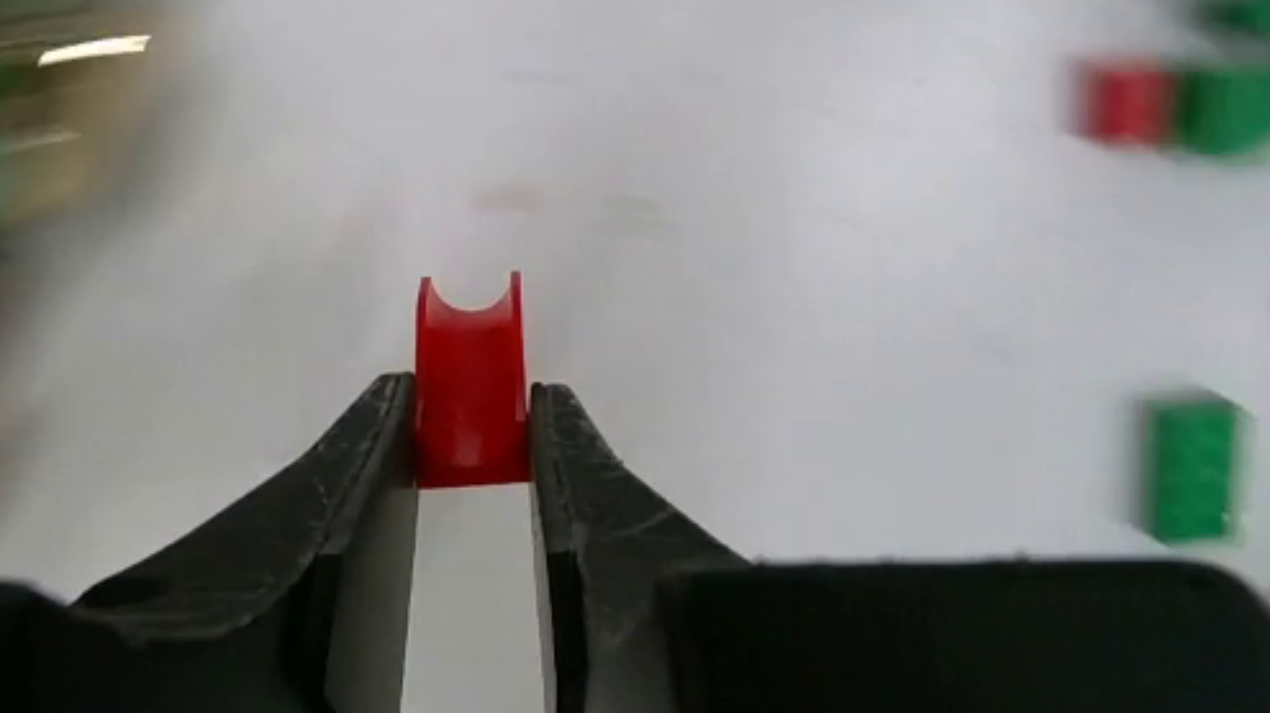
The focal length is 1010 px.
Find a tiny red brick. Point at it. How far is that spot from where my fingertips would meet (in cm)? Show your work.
Where the fingertips would meet: at (470, 401), depth ≈ 14.9 cm
Tiny red brick: at (1127, 96), depth ≈ 20.2 cm
Ahead = object depth − fingertip depth = 20.2 − 14.9 = 5.3 cm
Right of the fingertips ≈ 13.1 cm
Down from the fingertips ≈ -5.6 cm
Distance = √(ahead² + right² + down²) = √(5.3² + 13.1² + (-5.6)²) = 15.2 cm
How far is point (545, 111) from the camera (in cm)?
20.2
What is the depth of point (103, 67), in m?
0.195
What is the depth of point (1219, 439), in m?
0.220
